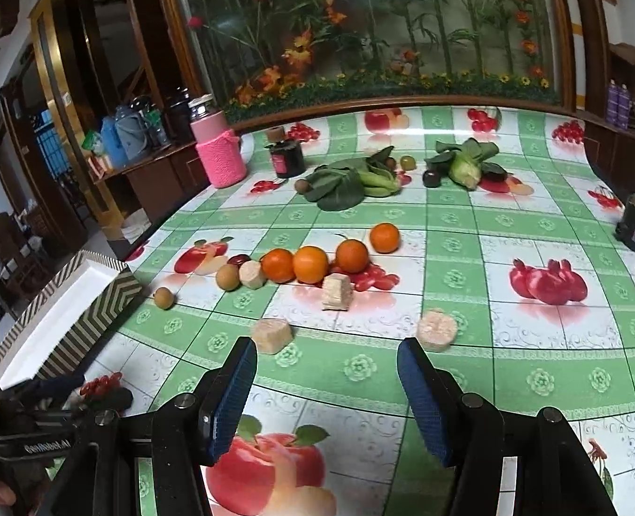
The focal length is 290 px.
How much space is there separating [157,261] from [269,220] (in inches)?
7.10

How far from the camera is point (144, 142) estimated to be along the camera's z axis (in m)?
1.343

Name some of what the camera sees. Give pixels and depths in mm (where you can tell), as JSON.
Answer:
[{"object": "pink knitted jar", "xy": [220, 155], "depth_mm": 503}, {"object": "dark jar", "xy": [287, 158], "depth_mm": 484}, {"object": "grapes", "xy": [101, 385], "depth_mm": 216}, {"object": "tray", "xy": [84, 308]}]

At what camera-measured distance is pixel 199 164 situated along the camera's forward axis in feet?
4.707

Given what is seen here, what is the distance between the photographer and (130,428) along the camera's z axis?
0.059 m

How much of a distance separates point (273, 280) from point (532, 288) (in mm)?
246

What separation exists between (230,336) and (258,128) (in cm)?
128.9

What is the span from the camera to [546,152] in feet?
1.306

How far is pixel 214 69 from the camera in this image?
1.212m

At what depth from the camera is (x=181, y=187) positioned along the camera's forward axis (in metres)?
1.437

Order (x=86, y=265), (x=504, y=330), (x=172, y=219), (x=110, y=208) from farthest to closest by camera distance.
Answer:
(x=110, y=208) > (x=172, y=219) > (x=86, y=265) > (x=504, y=330)

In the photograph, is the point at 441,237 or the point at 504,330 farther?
the point at 441,237

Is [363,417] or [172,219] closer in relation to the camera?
[363,417]

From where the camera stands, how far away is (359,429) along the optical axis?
0.517 ft

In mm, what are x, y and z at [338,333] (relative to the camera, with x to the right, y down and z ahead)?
(17, 60, 225)

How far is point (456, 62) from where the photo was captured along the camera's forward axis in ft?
3.140

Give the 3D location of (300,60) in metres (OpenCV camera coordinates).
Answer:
(-0.078, -0.877, 1.068)

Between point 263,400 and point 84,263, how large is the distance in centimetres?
40.6
